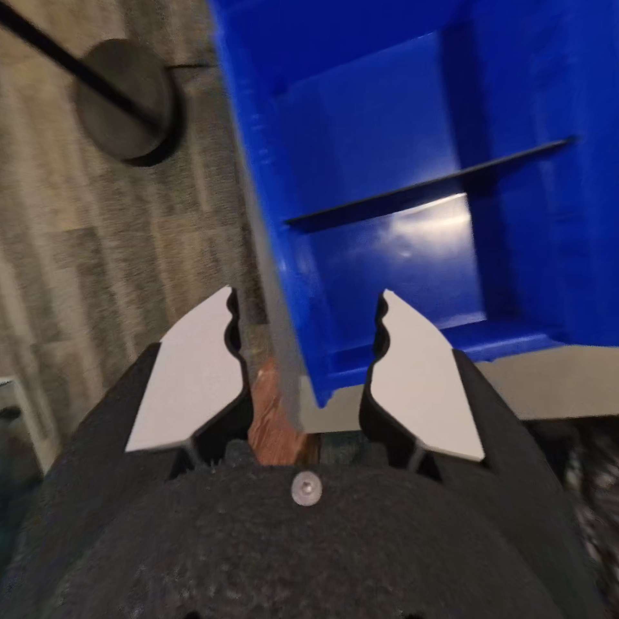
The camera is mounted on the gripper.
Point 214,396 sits 0.071 metres from the camera.
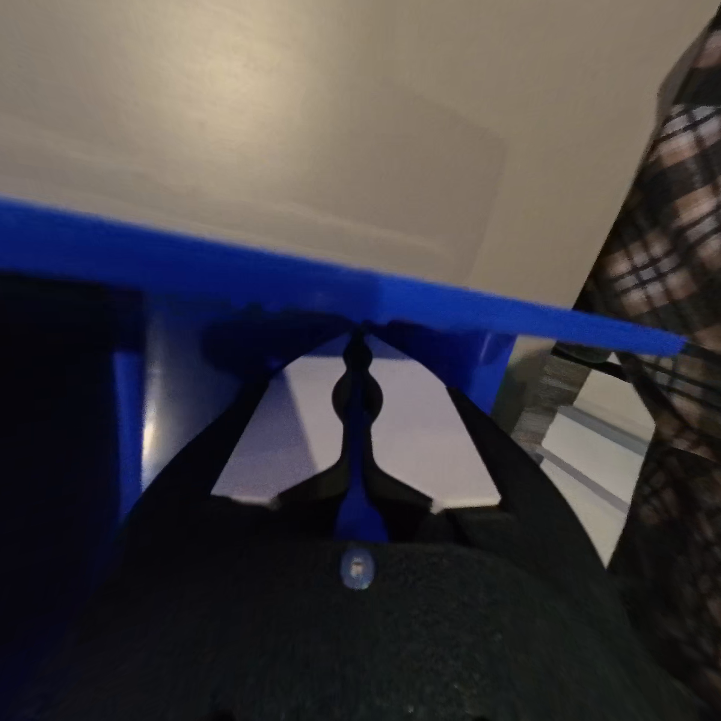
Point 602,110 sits 0.161 metres from the camera.
